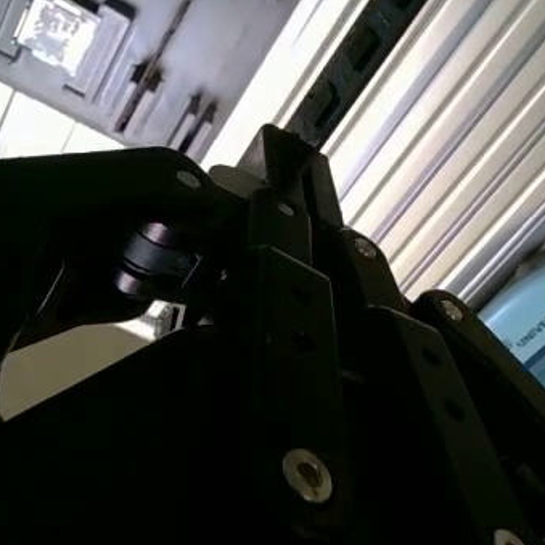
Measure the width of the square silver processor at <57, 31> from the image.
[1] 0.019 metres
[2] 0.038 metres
[2]
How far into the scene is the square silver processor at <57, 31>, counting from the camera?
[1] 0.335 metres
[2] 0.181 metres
[1]
